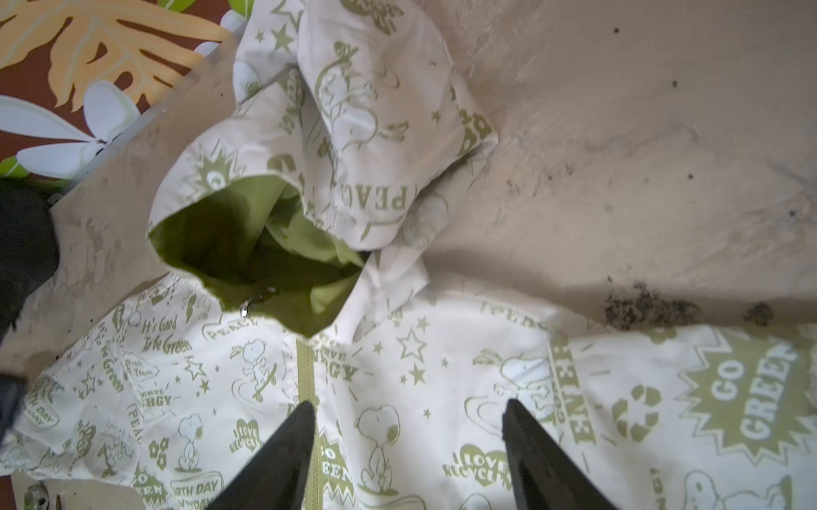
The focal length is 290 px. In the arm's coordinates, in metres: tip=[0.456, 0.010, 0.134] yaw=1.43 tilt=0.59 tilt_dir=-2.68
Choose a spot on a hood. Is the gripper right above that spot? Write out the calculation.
Hood: at (304, 202)
Going straight down, the gripper lands at: (466, 334)
Error right in the picture ≈ -0.089 m
Error up in the picture ≈ 0.081 m
Picture right, in the arm's axes = (cos(yaw), sin(yaw)) = (cos(1.43), sin(1.43)) = (0.140, 0.990)
Picture up, in the arm's axes = (-sin(yaw), cos(yaw)) = (-0.990, 0.140)
Move = error right × picture right + error up × picture up = -0.089 × (0.140, 0.990) + 0.081 × (-0.990, 0.140) = (-0.093, -0.077) m
Target = tip + move = (0.456, 0.010) + (-0.093, -0.077) = (0.363, -0.067) m
Length of the move = √((-0.093)² + (-0.077)²) = 0.121 m
Lined up (within 0.02 m)? 0.121 ≥ 0.02, so no
